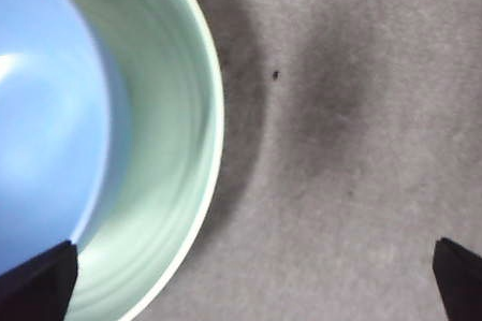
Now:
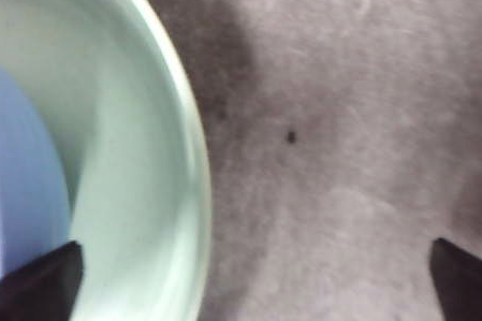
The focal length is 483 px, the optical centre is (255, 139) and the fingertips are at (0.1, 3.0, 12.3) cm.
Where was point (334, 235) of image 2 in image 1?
[306, 141]
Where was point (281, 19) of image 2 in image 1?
out of view
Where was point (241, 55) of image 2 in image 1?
[239, 19]
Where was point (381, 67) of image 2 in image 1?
[337, 23]
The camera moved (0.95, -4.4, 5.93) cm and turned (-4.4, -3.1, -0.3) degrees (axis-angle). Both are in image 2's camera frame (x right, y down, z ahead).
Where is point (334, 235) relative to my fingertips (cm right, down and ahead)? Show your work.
Match in image 1: (306, 141)
Lens distortion: small
Corrected for the turn = (306, 141) rotated by (4.4, 3.1, 0.3) degrees = (333, 104)
Parallax in y = 104 - 235 = -131 px
Pixels from centre = 104 - 139 = -35 px
Depth = (focal length * move down - pixels from centre * move ahead) / parallax = (483 * (-4.4) - (-35) * 5.93) / (-131) = (-2125.2 - (-207.55)) / (-131) = -1917.65 / (-131) = 14.6 cm
Right of the camera = (x - centre x) * depth / focal length = (334 - 255) * 14.6 / 483 = 2.4 cm
Down from the camera = (y - centre y) * depth / focal length = (235 - 139) * 14.6 / 483 = 2.9 cm
Offset = (right, down, depth) - fingertips = (2.4, 2.9, 14.6) - (0.1, 3.0, 12.3) = (2.3, -0.1, 2.3) cm
Between the fingers? no
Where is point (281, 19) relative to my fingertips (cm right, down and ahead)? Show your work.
Match in image 1: out of view, so can't triangulate
Depth ~ 15.0 cm
Right of the camera = (x - centre x) * depth / focal length = (281 - 255) * 15.0 / 483 = 0.8 cm
Down from the camera = (y - centre y) * depth / focal length = (19 - 139) * 15.0 / 483 = -3.7 cm
Offset = (right, down, depth) - fingertips = (0.8, -3.7, 15.0) - (0.1, 3.0, 12.3) = (0.7, -6.7, 2.7) cm
Between the fingers? no
